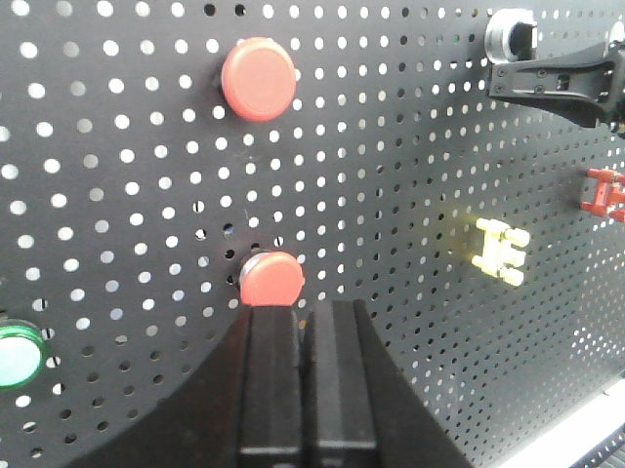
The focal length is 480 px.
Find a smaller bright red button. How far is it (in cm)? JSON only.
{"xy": [259, 68], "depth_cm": 23.0}
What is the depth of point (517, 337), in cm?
48.0
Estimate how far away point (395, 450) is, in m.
0.066
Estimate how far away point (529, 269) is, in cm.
45.7
